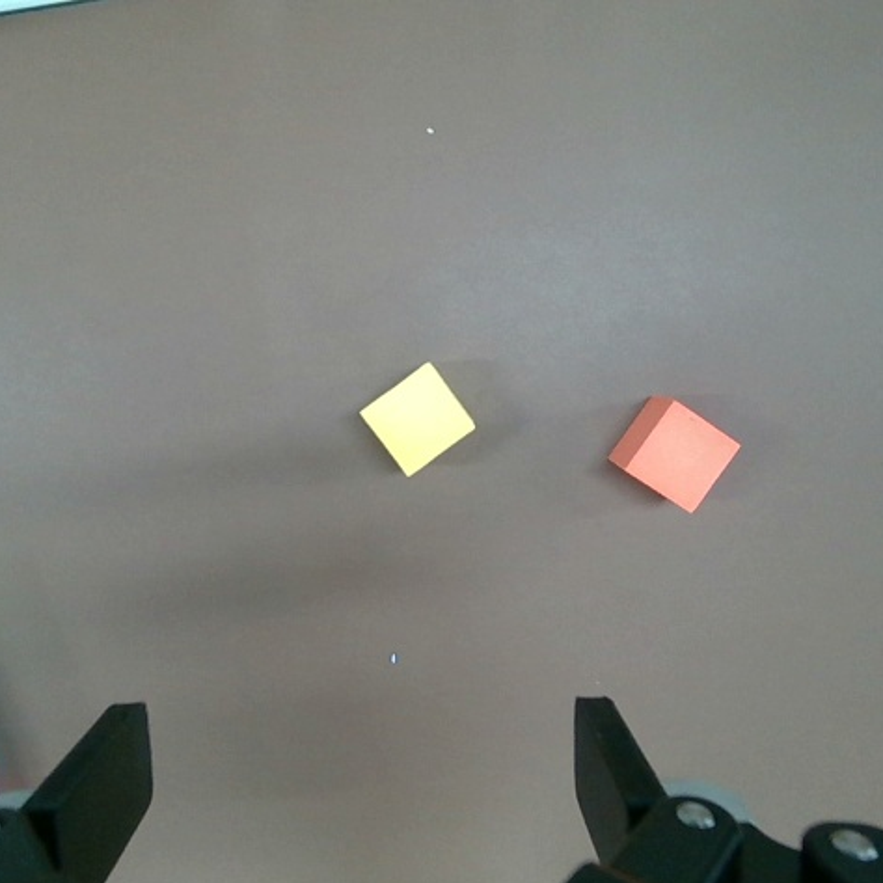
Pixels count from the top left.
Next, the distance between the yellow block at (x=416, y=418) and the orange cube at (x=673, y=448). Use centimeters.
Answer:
The distance is about 18.9 cm.
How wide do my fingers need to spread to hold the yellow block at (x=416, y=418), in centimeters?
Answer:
Roughly 6.3 cm.
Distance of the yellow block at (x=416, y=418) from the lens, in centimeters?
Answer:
52.8 cm from the camera.
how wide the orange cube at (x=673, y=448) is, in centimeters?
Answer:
Around 7.2 cm across.
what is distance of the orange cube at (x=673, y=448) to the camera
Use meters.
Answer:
Roughly 0.526 m.
